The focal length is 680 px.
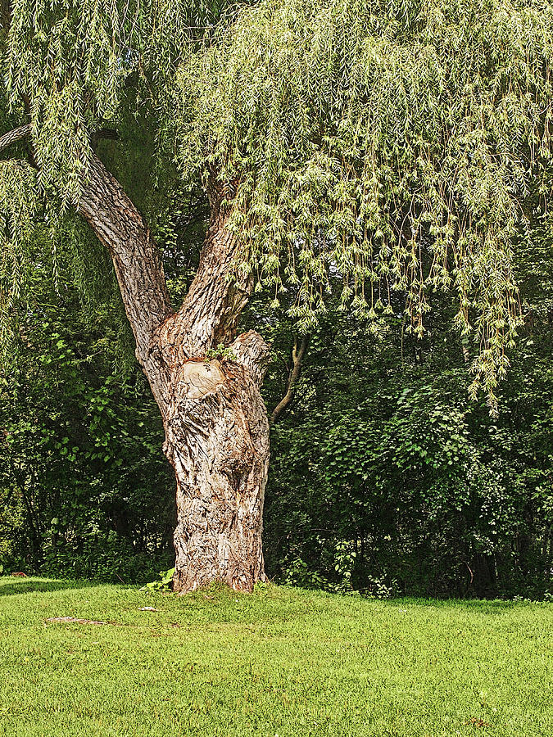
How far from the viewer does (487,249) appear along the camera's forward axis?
658cm

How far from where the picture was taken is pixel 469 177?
21.3ft

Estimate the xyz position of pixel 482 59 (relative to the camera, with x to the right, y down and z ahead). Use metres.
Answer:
(2.00, -3.01, 6.66)

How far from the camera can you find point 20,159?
28.0ft

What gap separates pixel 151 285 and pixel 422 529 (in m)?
5.71

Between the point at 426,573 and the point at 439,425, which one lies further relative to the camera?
the point at 426,573

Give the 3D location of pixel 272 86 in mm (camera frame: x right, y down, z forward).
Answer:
(-39, -2699, 6547)

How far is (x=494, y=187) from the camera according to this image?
252 inches

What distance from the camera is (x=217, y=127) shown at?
688cm

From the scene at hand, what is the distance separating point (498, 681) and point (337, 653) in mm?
1176

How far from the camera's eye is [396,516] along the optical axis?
10594mm

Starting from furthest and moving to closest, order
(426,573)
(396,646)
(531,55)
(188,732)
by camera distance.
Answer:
1. (426,573)
2. (531,55)
3. (396,646)
4. (188,732)

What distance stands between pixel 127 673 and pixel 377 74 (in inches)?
218

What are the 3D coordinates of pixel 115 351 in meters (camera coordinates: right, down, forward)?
(-2.42, -0.25, 10.27)

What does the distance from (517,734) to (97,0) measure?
23.4 feet

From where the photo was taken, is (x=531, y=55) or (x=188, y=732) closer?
(x=188, y=732)

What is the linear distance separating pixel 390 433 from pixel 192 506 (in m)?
3.50

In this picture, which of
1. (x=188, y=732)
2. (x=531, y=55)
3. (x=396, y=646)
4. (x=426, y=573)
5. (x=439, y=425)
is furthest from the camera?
(x=426, y=573)

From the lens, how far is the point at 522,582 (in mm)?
10281

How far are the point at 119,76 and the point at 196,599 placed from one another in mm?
5384

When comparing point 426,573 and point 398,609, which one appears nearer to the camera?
point 398,609

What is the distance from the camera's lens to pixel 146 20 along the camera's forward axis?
23.8ft

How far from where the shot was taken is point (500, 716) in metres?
3.67
